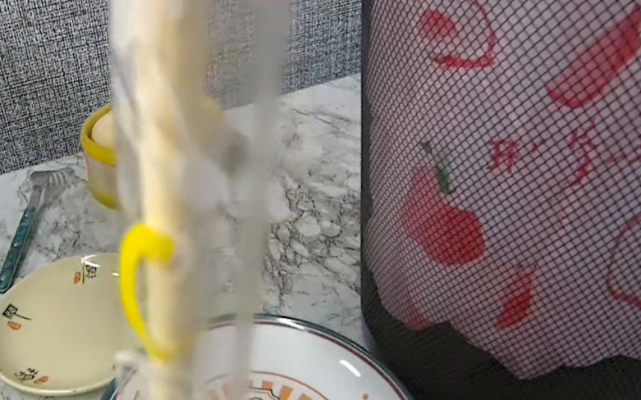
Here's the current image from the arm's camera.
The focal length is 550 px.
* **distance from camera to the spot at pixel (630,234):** 288 mm
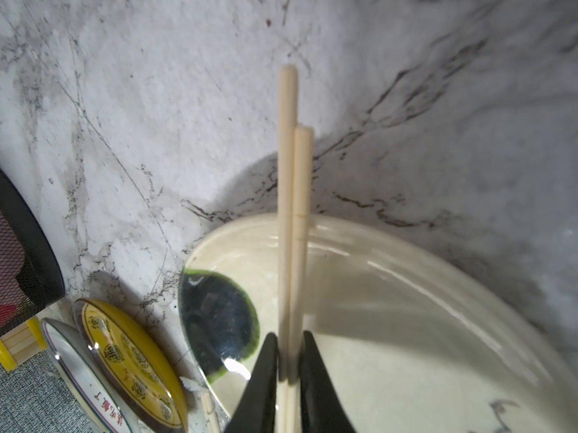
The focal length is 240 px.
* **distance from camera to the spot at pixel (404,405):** 94 mm
